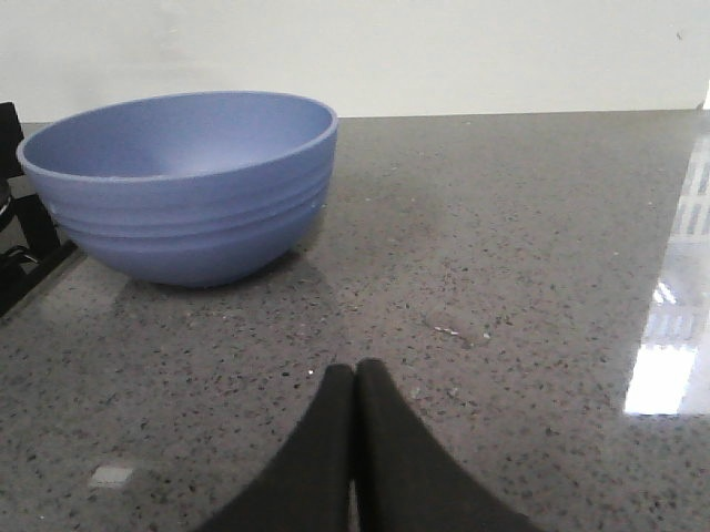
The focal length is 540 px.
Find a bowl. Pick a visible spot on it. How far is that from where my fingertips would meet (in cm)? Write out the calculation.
Where the fingertips would meet: pixel (362, 401), depth: about 11.7 cm
Bowl: pixel (183, 183), depth: about 20.9 cm
Forward = object depth - fingertip depth = 20.9 - 11.7 = 9.2 cm
Right of the fingertips: about -6.8 cm
Down from the fingertips: about -5.9 cm
Straight-line distance = sqrt(forward^2 + right^2 + down^2) = sqrt(9.2^2 + (-6.8)^2 + (-5.9)^2) = 12.9 cm
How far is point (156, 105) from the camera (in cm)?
32.8
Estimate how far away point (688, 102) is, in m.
0.540
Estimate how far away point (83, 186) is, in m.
0.210
